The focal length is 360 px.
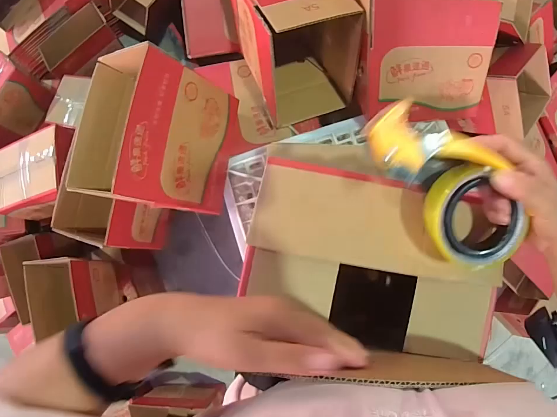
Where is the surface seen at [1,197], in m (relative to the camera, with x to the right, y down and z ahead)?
(-0.744, -0.012, 0.760)

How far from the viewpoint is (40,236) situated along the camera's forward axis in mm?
929

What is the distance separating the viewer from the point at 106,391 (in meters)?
0.23

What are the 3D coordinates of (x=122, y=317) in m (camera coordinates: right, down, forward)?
(-0.112, 0.079, 0.234)

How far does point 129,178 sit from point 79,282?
437 mm

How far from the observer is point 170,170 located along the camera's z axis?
623mm

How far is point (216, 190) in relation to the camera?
2.475ft

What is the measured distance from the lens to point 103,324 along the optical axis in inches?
9.15

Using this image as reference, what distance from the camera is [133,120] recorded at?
0.53 m

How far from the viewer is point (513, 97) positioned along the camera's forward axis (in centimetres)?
68.5

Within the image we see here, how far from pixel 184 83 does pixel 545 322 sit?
2.162 feet

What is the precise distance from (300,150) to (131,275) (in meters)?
0.76

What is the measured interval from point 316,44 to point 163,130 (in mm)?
473

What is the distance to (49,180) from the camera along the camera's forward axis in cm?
75.2

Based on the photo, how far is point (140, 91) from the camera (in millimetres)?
536

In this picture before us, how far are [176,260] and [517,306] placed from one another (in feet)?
4.10

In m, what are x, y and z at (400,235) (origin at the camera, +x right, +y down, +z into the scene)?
(0.116, 0.027, 0.330)
